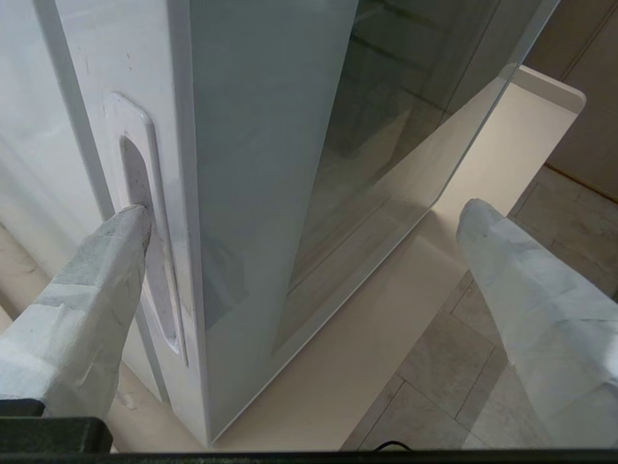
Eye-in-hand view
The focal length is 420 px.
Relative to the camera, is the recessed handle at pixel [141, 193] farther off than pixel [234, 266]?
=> no
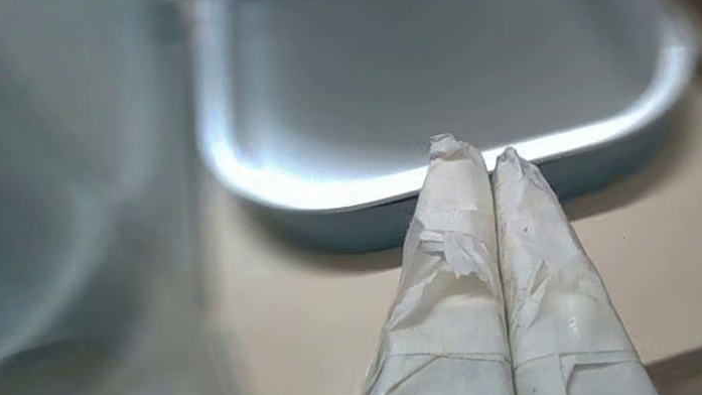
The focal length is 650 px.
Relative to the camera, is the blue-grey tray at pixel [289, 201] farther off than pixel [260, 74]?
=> no
